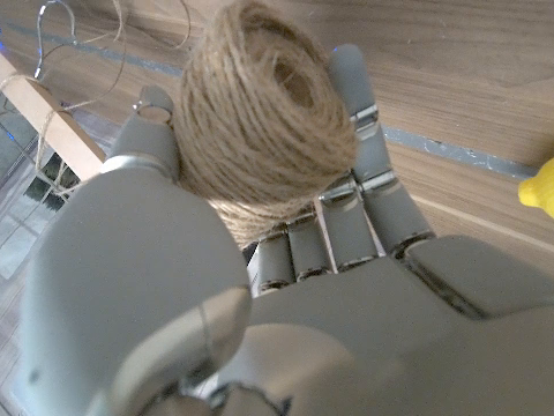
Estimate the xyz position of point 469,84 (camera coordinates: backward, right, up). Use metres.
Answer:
(-0.217, 0.151, 0.089)

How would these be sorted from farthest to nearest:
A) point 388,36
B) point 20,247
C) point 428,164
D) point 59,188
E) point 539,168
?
point 59,188, point 20,247, point 428,164, point 539,168, point 388,36

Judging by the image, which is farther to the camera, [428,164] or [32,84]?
[428,164]

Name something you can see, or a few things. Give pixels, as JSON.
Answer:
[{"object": "wooden hanger", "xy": [43, 109]}, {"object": "twine ball", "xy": [260, 110]}]

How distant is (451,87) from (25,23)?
72.7 cm

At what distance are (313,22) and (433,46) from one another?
0.097 m

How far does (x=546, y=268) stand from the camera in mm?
360

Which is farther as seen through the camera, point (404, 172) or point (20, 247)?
point (20, 247)

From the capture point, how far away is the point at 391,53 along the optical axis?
22.4 centimetres

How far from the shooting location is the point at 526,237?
32.9cm

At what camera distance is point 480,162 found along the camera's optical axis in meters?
0.272

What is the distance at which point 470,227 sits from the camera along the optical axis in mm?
361

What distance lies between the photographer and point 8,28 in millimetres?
534

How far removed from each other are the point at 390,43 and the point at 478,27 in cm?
5.5

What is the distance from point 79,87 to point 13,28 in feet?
0.464

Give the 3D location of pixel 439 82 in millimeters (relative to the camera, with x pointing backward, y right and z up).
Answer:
(-226, 134, 96)

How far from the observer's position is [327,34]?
234 millimetres

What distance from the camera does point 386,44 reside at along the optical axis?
0.220m
